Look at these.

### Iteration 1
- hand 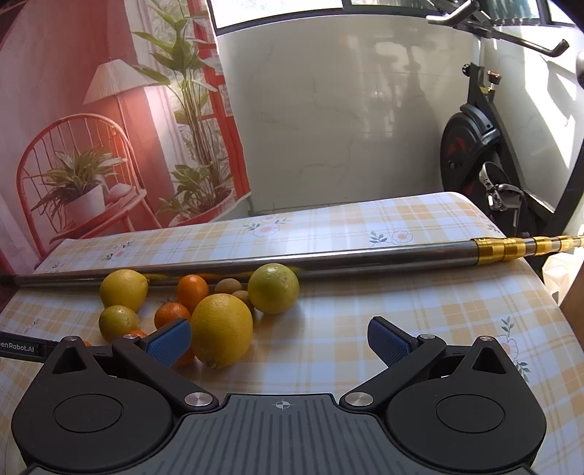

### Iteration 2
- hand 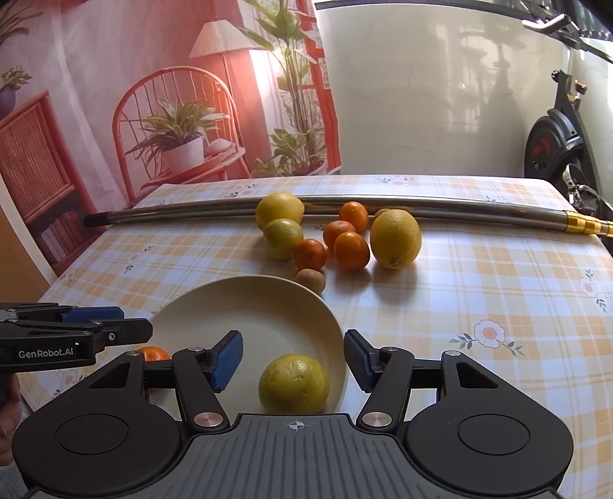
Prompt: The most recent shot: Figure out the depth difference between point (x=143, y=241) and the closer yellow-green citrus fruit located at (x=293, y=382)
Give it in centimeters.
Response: 28.4 cm.

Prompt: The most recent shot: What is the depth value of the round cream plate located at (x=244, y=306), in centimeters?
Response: 27.5 cm.

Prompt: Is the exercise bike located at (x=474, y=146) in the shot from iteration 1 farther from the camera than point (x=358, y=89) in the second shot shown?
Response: No.

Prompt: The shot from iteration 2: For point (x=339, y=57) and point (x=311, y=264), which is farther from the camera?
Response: Point (x=339, y=57).

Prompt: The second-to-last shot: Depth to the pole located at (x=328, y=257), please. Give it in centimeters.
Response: 27.2 cm.

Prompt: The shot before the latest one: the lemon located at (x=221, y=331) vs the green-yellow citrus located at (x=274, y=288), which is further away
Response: The green-yellow citrus.

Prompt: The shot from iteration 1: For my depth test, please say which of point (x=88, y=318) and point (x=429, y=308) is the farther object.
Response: Point (x=88, y=318).

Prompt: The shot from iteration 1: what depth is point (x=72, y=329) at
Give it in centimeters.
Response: 28.7 cm.

